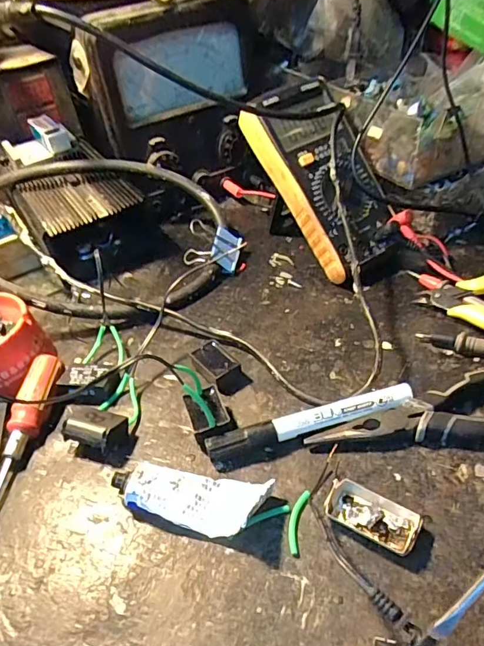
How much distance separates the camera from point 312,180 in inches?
16.54

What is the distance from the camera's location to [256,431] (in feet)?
0.952

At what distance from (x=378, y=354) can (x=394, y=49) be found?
0.360 metres

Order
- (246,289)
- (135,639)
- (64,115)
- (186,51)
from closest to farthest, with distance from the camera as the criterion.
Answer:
1. (135,639)
2. (246,289)
3. (186,51)
4. (64,115)

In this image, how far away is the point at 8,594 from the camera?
0.236 metres

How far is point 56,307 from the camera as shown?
39.4 cm

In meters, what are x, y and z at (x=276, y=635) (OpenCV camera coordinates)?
(0.017, 0.154, 0.212)

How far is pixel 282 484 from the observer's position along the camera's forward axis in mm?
277

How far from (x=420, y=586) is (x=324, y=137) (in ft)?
1.170

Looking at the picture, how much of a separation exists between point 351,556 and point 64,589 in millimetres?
154

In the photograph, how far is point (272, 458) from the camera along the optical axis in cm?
29.4

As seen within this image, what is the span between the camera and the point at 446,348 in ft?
1.156

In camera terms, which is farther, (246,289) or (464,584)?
(246,289)

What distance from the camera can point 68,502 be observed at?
0.913ft

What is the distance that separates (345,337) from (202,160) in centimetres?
27.7

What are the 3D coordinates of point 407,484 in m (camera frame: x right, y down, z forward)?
(0.099, 0.098, 0.270)

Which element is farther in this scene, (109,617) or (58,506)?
(58,506)

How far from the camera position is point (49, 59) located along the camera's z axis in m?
0.561

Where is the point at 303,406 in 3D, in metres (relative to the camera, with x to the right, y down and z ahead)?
(0.043, 0.061, 0.322)

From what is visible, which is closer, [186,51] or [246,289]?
[246,289]

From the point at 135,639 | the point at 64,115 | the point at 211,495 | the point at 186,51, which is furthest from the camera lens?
the point at 64,115

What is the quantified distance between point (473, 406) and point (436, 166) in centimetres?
22.7

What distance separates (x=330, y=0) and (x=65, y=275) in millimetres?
348
